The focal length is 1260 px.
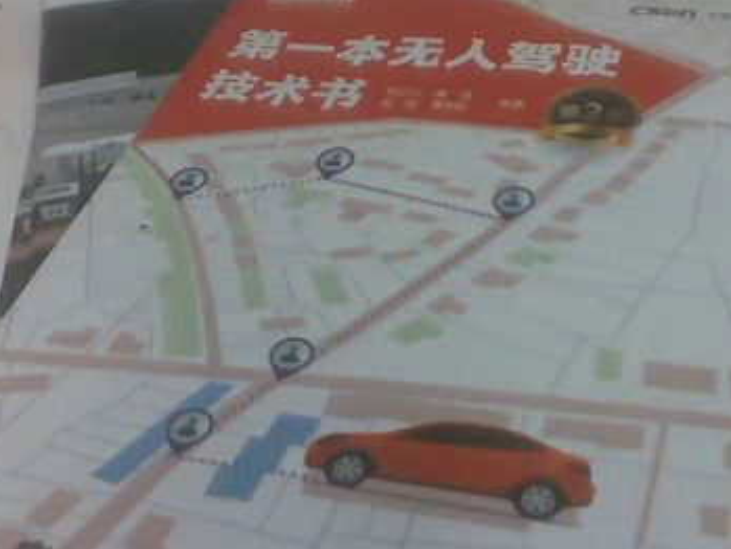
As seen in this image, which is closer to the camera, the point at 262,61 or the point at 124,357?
the point at 124,357

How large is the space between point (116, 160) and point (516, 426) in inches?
5.83

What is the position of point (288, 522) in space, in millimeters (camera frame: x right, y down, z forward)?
(-16, 51, 263)

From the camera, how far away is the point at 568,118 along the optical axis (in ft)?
1.15

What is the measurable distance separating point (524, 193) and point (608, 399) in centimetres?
7.1

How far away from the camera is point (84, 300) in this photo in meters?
0.32

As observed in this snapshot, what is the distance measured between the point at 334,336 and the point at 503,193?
0.06 meters

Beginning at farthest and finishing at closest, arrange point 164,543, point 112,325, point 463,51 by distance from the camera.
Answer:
point 463,51 → point 112,325 → point 164,543

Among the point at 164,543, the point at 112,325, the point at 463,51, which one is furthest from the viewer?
the point at 463,51

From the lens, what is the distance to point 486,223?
1.056 feet

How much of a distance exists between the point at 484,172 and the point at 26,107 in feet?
0.56

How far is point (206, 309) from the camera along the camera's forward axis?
1.022ft

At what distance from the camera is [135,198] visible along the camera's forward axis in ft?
1.13

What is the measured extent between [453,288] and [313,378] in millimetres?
42

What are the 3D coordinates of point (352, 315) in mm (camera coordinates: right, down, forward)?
(-3, 10, 304)

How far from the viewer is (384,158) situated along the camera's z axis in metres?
0.34

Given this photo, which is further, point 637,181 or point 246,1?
point 246,1

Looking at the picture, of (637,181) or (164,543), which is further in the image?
(637,181)

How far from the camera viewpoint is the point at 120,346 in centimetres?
30.5

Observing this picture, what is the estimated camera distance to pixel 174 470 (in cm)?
27.7

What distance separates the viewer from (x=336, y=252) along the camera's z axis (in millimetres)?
320

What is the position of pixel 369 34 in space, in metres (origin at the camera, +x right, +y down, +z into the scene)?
(0.001, -0.075, 0.391)
